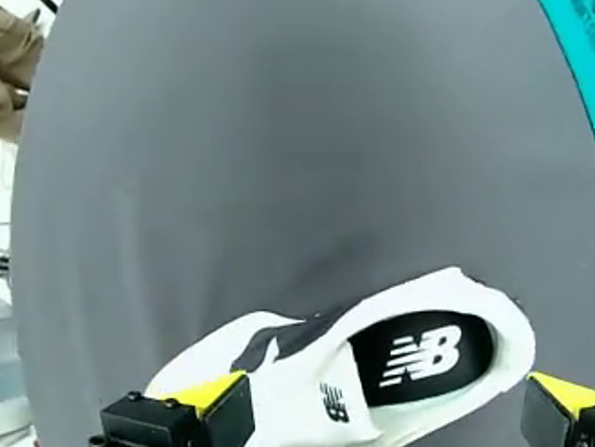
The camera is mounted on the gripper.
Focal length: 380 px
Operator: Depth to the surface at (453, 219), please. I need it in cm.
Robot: The surface at (453, 219) appears at a camera distance of 27.6 centimetres.
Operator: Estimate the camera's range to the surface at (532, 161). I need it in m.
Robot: The surface at (532, 161) lies at roughly 0.269 metres from the camera.
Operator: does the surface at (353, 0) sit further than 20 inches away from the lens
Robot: no
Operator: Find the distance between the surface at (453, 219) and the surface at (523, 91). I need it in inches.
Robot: Between the surface at (453, 219) and the surface at (523, 91), the distance is 5.6 inches.
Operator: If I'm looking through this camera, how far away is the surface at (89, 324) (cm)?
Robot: In camera coordinates, the surface at (89, 324) has a depth of 33.1 centimetres.
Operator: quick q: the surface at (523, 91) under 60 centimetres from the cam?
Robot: yes
